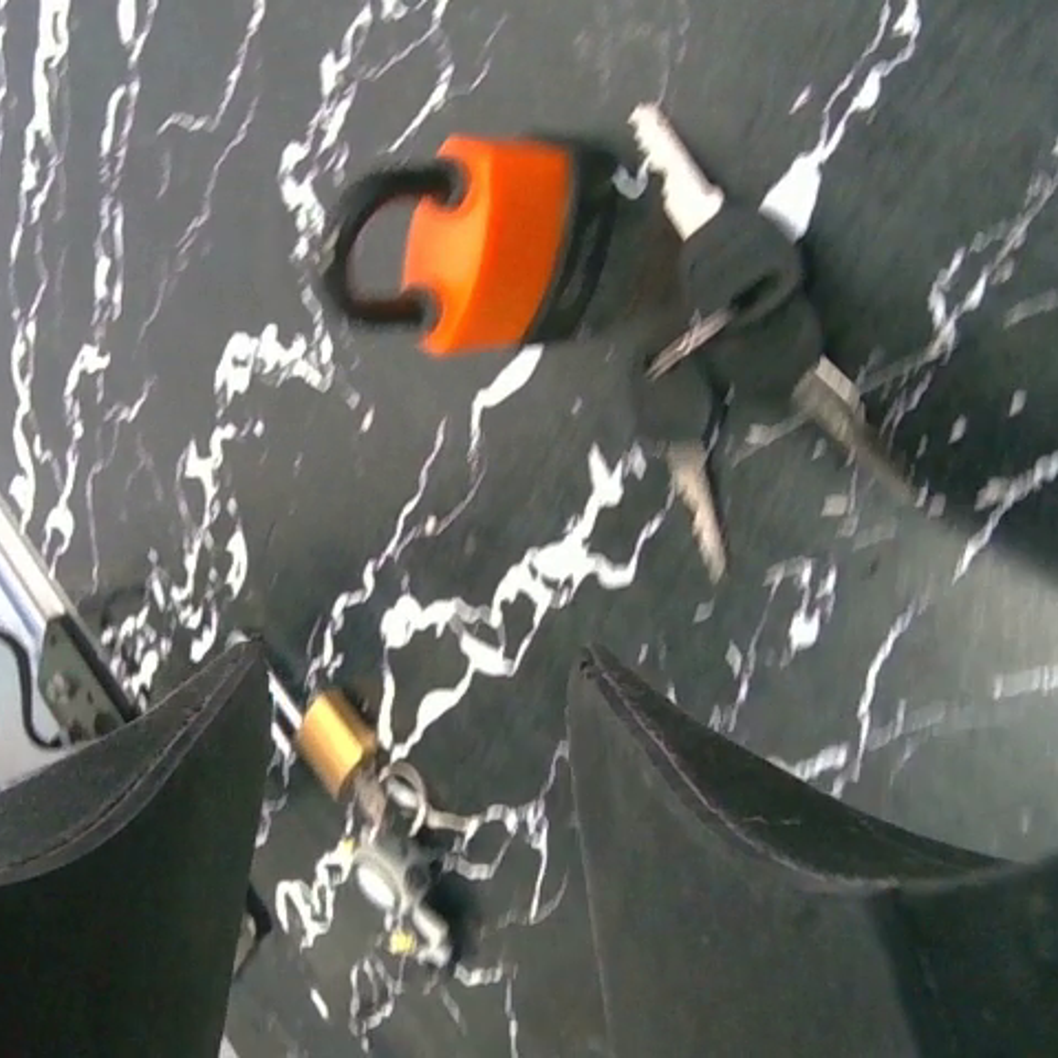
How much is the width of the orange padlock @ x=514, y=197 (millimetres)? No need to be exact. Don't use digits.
forty-three millimetres
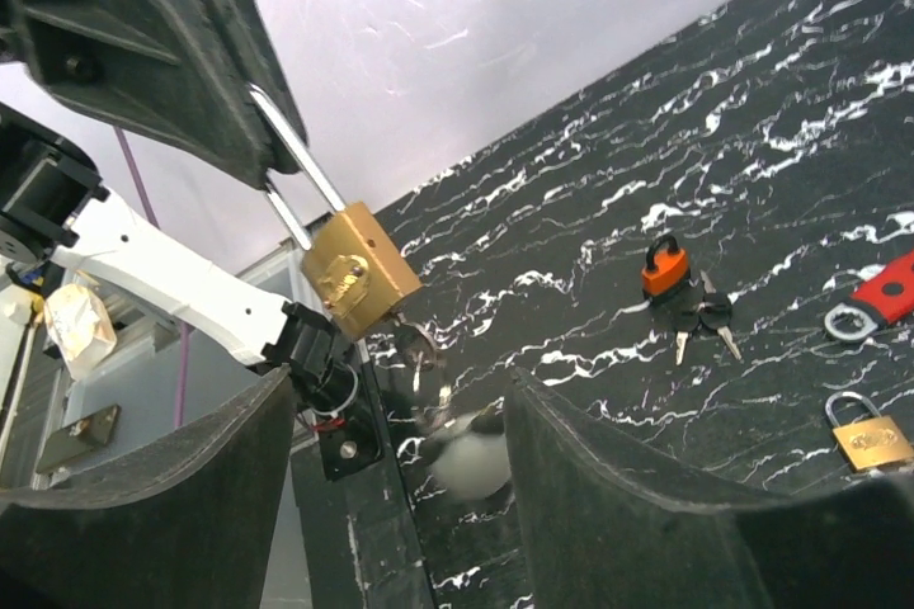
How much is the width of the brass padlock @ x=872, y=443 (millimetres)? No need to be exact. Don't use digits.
forty millimetres
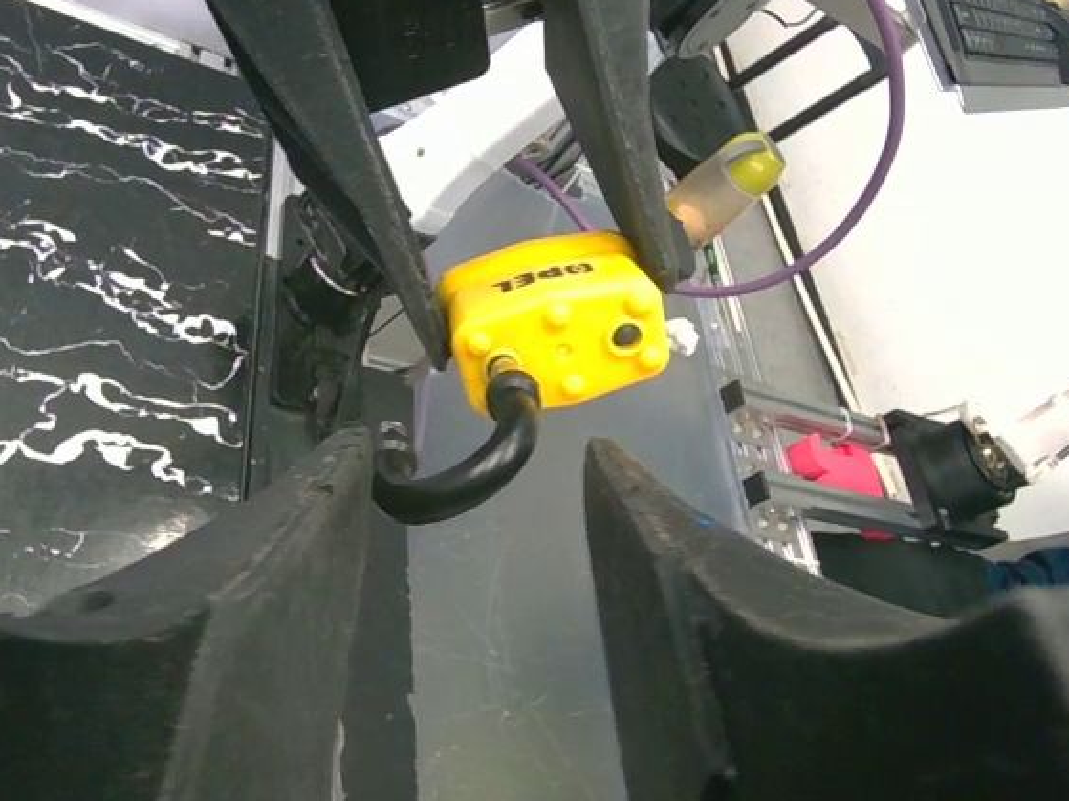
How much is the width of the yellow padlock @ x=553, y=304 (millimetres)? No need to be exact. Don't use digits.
forty-four millimetres
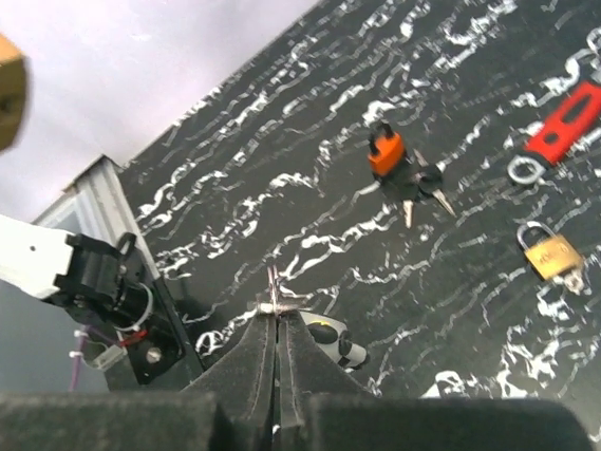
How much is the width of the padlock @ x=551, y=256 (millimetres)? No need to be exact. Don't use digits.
thirty-eight millimetres
